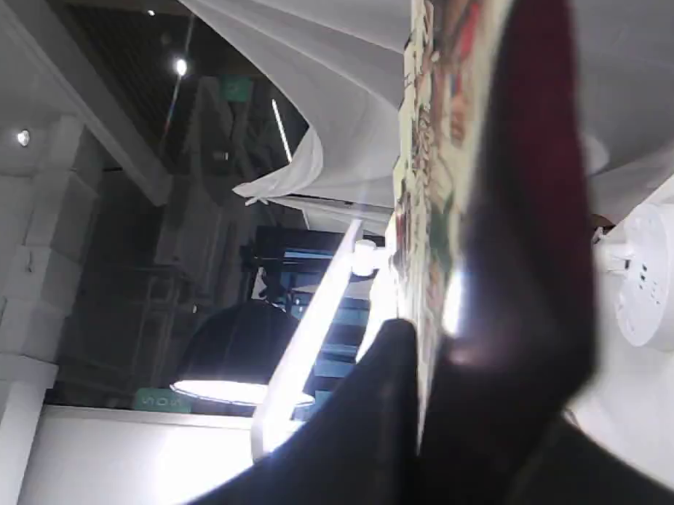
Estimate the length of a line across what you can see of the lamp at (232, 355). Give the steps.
Actual span ≈ 59.9 cm
Opposite edges: (212, 400), (258, 300)
Span in the image = √((258 − 212)² + (400 − 300)²) = 110 px
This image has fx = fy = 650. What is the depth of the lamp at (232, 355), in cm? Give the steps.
Depth = focal length × actual span ÷ span in the image = 650 × 59.9 ÷ 110 = 354.0 cm
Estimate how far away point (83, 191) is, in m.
4.103
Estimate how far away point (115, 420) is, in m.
3.668
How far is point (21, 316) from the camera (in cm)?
348.4
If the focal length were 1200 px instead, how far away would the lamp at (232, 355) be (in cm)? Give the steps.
Depth = focal length × actual span ÷ span in the image = 1200 × 59.9 ÷ 110 = 653.5 cm
